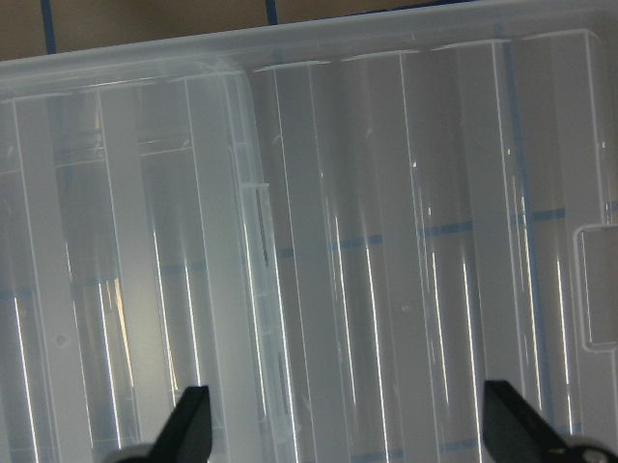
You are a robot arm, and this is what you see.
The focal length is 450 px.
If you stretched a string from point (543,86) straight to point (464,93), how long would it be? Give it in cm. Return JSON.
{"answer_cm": 5}
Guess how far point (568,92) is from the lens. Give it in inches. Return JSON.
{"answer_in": 12}
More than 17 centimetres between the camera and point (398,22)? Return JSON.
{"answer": true}
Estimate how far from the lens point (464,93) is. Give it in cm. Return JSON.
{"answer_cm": 31}
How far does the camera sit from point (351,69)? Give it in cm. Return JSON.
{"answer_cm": 31}
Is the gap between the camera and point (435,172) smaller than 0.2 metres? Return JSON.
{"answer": false}
